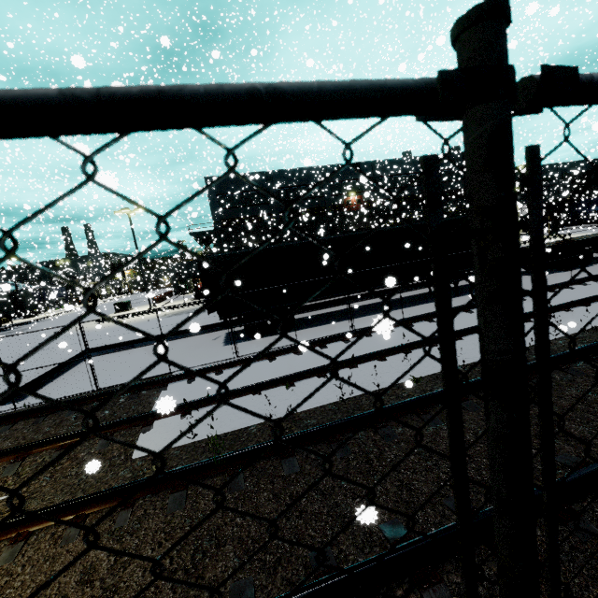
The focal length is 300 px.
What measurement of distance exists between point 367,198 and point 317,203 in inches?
313

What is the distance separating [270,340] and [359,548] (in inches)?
394

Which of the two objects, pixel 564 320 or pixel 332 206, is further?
pixel 332 206

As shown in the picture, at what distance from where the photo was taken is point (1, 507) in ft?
14.4

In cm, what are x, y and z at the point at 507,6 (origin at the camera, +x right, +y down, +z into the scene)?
(25, -35, 36)

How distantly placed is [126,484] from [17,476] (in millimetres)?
2761

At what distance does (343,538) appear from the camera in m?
2.97

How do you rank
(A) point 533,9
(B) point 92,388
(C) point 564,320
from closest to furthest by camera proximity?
1. (A) point 533,9
2. (C) point 564,320
3. (B) point 92,388

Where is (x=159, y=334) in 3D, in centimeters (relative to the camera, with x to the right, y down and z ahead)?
(-736, 189, 1575)

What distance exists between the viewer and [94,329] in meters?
24.0

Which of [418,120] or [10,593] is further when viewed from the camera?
[10,593]

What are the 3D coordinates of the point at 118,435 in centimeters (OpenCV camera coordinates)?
(-348, 263, 575)

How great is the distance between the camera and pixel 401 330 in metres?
9.52

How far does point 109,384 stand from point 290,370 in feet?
19.8

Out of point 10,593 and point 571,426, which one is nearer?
point 10,593

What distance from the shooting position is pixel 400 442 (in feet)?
14.0

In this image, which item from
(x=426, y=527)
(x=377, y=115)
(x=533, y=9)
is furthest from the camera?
(x=533, y=9)

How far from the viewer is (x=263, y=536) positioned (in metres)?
3.14

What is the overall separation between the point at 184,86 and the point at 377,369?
7.05m

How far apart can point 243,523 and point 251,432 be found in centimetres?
193

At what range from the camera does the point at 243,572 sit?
2809mm

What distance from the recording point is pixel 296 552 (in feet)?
9.55

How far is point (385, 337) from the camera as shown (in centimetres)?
612
